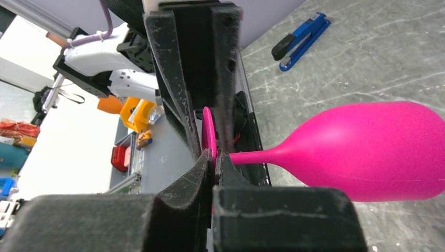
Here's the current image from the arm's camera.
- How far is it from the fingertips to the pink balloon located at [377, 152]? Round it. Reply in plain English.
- The separation between the fingertips and the pink balloon located at [377, 152] measures 4 inches.
